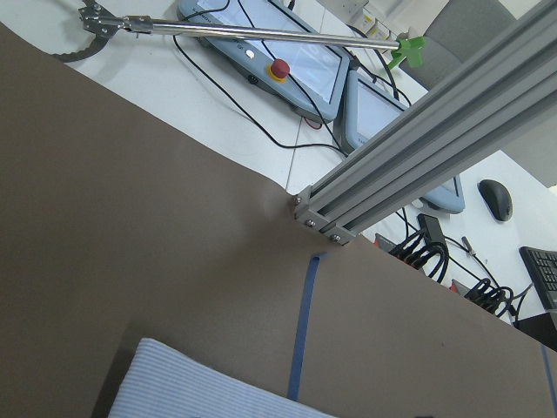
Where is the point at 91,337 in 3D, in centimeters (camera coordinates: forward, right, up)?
(25.2, -11.7, -7.9)

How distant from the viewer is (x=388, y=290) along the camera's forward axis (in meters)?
0.43

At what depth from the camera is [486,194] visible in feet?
3.01

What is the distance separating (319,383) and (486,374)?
24.6 centimetres

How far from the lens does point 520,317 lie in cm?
74.2

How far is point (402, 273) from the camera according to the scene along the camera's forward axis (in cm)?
45.8

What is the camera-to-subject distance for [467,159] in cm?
29.8

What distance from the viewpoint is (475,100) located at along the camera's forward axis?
272 mm

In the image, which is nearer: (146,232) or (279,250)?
(146,232)

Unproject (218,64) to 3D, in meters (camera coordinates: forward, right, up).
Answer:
(0.624, -0.094, 0.227)

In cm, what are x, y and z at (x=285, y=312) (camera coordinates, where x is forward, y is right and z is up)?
(34.3, 0.5, -8.5)

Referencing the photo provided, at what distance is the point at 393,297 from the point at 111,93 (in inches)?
13.29

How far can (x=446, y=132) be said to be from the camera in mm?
288

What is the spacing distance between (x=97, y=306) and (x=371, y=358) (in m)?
0.24

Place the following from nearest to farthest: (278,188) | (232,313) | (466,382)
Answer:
(232,313)
(278,188)
(466,382)

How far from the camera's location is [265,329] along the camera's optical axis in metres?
0.32

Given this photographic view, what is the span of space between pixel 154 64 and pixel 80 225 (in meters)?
0.34

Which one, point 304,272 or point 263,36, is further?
point 263,36

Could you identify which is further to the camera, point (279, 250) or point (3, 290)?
point (279, 250)

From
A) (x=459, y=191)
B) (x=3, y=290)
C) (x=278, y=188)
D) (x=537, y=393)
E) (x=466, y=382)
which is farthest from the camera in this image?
(x=459, y=191)

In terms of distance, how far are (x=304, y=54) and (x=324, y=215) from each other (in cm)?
45.4

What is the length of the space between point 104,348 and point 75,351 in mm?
16

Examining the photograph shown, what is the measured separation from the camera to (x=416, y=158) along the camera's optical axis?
313 mm
